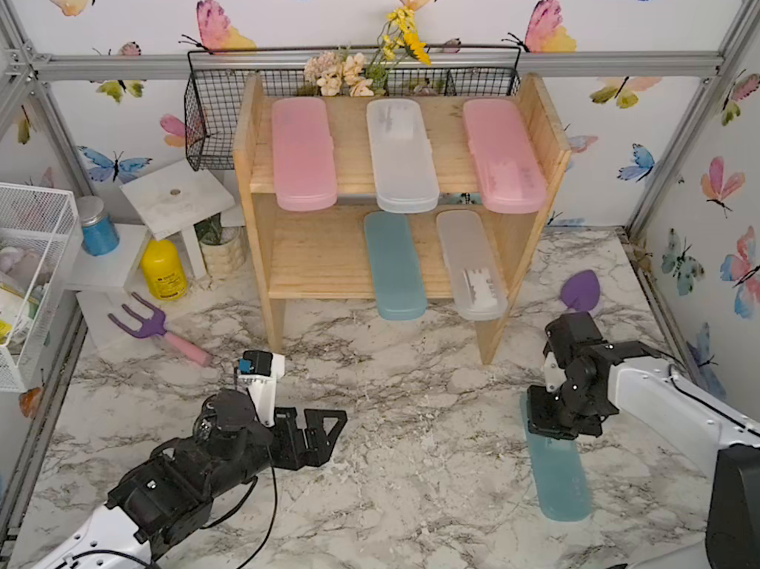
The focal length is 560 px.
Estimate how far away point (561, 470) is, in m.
0.89
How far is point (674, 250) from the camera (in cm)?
114.7
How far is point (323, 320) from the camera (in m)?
1.09
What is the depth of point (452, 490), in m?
0.88
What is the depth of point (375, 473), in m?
0.90
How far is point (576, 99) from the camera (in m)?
1.05
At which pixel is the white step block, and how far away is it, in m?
(98, 281), 0.967 m
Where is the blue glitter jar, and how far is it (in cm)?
(100, 234), 95.9 cm
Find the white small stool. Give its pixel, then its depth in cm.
(175, 198), 97.3 cm
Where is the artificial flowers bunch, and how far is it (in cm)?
(332, 74), 83.9 cm
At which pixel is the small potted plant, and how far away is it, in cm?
(223, 248), 109.1 cm
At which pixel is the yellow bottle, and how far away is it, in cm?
(163, 273), 103.5 cm
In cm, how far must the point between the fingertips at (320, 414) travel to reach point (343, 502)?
19.1
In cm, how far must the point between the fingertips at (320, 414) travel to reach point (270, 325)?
21.3
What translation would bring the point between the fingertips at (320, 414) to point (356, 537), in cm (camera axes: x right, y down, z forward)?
5.2, 20.0, 6.8
